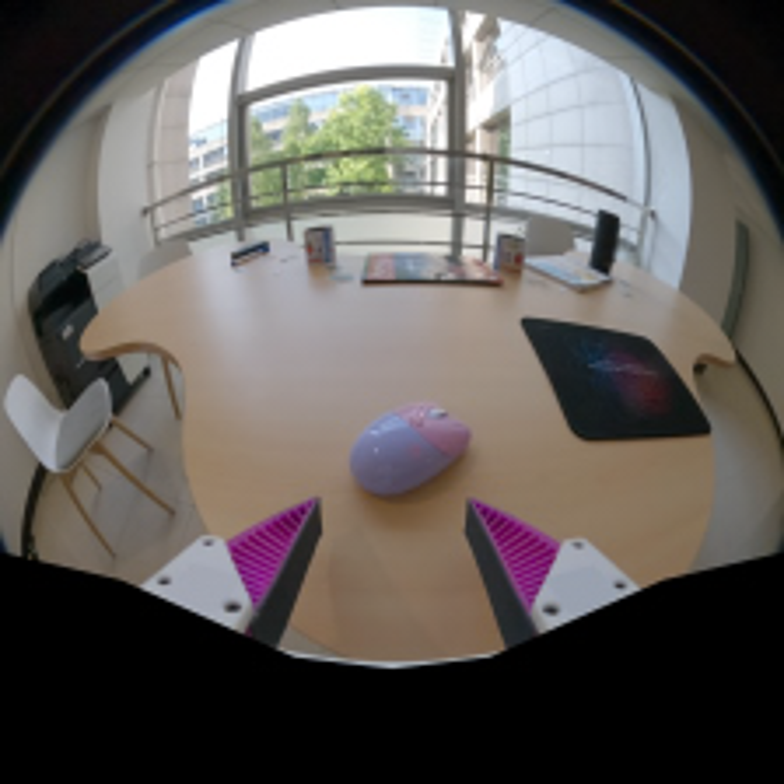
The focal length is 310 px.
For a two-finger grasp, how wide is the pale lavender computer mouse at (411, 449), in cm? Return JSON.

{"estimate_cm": 5.7}

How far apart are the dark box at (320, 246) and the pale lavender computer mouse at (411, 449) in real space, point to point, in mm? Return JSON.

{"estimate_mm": 585}

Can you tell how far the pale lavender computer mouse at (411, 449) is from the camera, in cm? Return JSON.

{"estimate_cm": 21.4}

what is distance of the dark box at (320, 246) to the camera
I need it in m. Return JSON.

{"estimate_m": 0.631}

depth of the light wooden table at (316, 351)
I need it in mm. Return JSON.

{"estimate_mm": 368}

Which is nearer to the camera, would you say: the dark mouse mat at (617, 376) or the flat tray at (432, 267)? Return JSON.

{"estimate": "dark mouse mat"}

